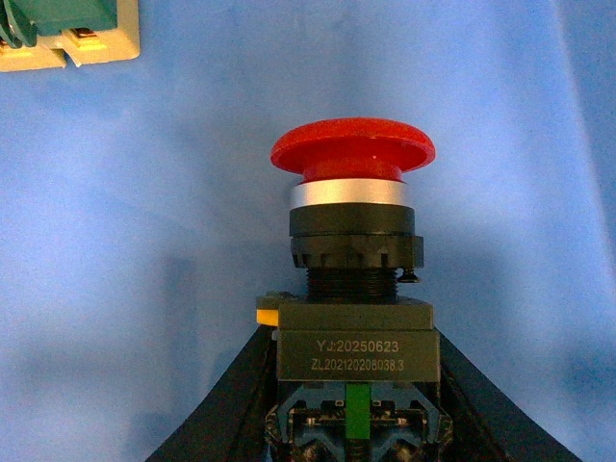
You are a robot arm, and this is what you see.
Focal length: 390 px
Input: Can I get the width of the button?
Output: 1.2 centimetres
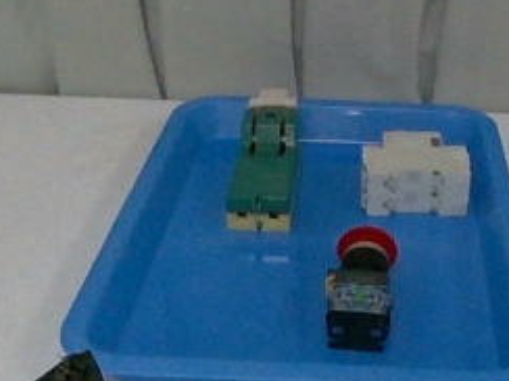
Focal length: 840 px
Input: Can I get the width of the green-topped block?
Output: 4.5 centimetres
